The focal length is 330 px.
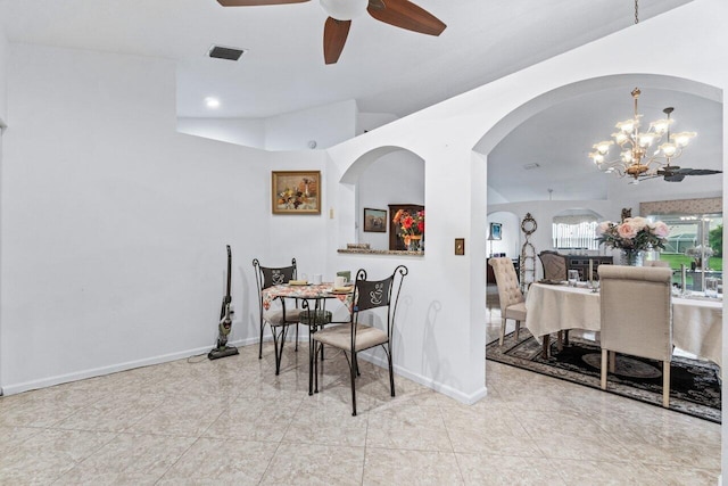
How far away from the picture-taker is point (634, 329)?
2400mm

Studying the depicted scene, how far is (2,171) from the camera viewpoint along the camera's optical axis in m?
2.49

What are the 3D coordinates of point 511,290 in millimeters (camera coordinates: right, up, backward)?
(1650, -535, -3652)

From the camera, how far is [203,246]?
3373 millimetres

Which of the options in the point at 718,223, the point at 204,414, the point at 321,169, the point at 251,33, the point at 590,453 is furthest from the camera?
the point at 718,223

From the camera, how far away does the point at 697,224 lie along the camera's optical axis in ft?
20.0

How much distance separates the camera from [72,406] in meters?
2.29

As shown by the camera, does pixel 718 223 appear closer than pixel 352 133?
No

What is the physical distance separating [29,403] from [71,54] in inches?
109

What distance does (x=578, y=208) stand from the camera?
7.70m

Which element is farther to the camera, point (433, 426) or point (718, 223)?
point (718, 223)

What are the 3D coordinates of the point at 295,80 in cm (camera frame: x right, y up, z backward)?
(-78, 185, -372)

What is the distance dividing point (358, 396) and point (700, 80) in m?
2.60

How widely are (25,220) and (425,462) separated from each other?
3.38 m

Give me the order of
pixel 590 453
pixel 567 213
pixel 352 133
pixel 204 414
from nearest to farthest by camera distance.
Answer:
pixel 590 453 < pixel 204 414 < pixel 352 133 < pixel 567 213

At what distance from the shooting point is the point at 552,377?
2795 millimetres

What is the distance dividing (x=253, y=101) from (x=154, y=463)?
3997 millimetres

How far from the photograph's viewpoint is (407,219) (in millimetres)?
2885

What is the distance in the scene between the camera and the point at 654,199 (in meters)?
6.50

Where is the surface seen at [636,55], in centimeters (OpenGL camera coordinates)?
(133, 92, -159)

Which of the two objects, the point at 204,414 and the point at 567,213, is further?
the point at 567,213

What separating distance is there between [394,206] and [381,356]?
3.22 m

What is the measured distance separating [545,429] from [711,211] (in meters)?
6.56
